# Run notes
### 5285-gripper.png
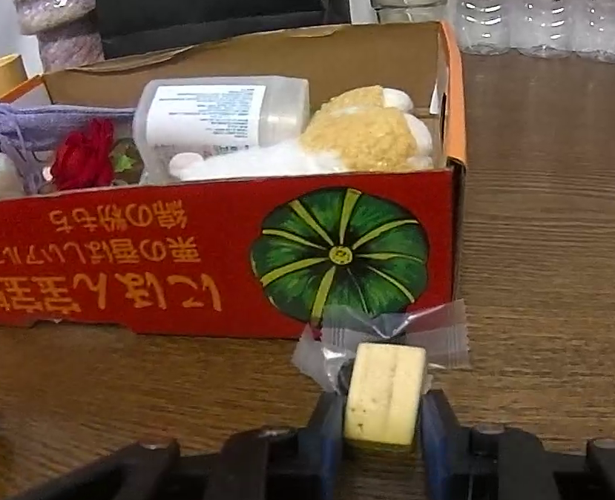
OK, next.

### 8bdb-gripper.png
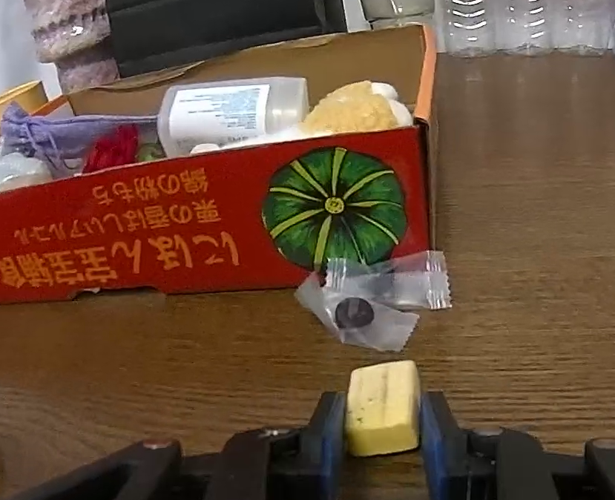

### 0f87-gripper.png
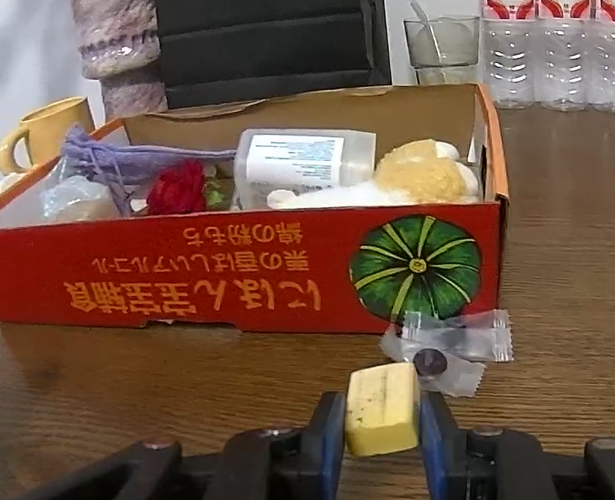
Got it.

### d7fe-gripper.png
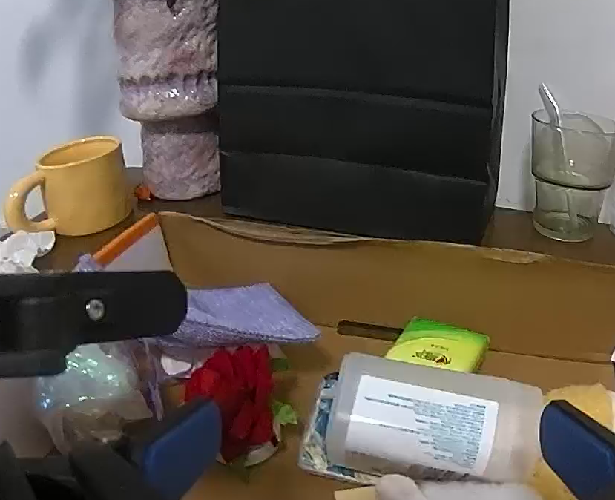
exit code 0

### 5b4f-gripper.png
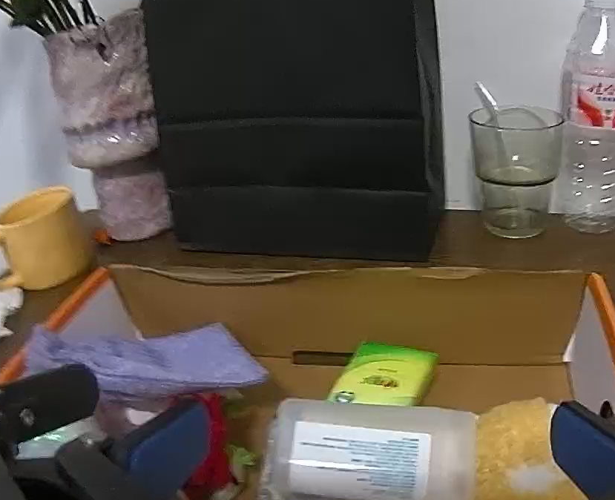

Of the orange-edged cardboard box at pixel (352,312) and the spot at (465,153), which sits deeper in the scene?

The spot at (465,153)

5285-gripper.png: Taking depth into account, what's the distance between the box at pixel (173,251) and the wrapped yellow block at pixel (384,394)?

3.6 in

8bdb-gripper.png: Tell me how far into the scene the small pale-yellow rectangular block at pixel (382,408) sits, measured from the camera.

5.6 in

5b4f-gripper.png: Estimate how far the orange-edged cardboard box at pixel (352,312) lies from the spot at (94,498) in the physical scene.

11.0 in

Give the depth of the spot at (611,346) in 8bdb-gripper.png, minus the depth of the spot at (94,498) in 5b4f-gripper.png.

4.2 in

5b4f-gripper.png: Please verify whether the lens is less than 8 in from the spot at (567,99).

Nope

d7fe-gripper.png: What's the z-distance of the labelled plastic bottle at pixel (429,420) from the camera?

7.8 in

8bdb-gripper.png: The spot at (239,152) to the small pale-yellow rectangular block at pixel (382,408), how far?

4.6 in

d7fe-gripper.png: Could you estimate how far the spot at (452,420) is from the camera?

7.8 in

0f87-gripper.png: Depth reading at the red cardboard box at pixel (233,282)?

10.6 in

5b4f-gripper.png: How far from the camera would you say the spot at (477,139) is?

18.2 in

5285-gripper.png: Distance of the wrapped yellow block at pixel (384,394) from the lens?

5.6 in

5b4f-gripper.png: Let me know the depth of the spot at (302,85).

17.3 in

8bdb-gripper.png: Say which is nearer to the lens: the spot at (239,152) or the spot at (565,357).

The spot at (565,357)

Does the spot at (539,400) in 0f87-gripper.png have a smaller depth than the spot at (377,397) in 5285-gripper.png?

Nope

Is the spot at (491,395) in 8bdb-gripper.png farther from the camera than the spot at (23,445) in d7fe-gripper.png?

Nope

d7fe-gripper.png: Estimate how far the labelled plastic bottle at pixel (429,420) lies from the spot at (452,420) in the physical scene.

0.3 in

